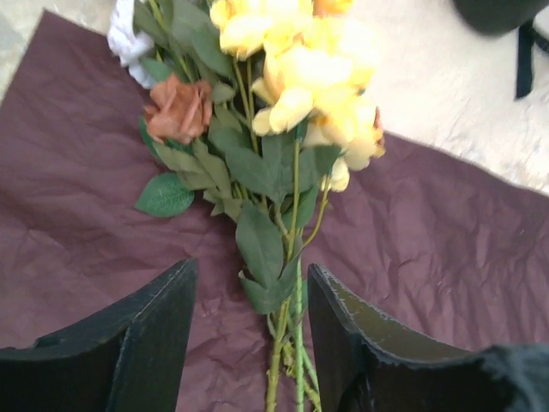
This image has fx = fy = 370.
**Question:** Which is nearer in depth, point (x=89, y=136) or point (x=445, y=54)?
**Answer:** point (x=89, y=136)

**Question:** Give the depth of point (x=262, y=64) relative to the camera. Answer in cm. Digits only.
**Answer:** 23.1

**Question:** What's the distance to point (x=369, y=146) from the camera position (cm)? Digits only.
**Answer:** 24.8

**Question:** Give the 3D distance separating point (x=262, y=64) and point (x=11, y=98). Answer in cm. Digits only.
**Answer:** 18.0

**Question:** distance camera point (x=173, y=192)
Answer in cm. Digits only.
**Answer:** 27.4

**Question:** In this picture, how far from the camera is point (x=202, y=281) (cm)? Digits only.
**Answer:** 27.8

